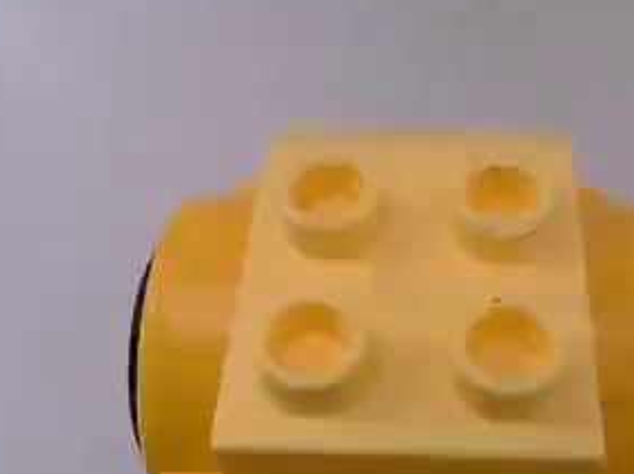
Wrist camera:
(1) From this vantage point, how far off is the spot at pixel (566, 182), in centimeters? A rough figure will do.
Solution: 8 centimeters.
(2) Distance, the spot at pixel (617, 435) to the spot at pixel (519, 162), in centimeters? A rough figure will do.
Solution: 3 centimeters.
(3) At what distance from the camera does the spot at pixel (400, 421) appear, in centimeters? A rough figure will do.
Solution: 7 centimeters.
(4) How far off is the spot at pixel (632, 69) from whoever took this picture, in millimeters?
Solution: 150 millimeters.
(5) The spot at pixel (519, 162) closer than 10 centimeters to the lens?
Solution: Yes.
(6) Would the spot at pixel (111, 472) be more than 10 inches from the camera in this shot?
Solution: No.
